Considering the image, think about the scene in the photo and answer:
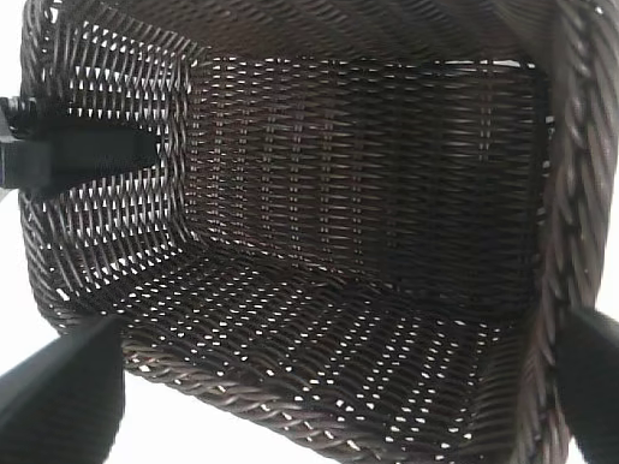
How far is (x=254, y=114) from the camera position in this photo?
37.2 centimetres

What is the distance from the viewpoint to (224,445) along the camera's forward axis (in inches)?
15.28

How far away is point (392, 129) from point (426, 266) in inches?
2.94

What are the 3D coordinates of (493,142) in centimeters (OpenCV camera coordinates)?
(9.0, -4.4, 29.7)

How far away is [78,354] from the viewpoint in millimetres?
105

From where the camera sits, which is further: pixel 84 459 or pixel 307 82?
pixel 307 82

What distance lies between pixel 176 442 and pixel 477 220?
0.798ft

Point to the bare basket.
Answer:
(577, 105)

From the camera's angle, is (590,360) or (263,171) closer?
(590,360)

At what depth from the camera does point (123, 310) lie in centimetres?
31.0

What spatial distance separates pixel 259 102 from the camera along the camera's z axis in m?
0.370

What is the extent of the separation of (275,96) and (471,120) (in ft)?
0.398

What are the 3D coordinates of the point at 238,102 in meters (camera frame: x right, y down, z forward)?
(-0.044, -0.080, 0.378)

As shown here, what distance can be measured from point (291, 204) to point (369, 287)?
69 mm

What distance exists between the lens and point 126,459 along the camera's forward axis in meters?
0.428

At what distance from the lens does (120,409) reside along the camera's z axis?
0.405 feet

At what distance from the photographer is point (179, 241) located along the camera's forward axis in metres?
0.385

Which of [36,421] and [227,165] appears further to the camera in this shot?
[227,165]
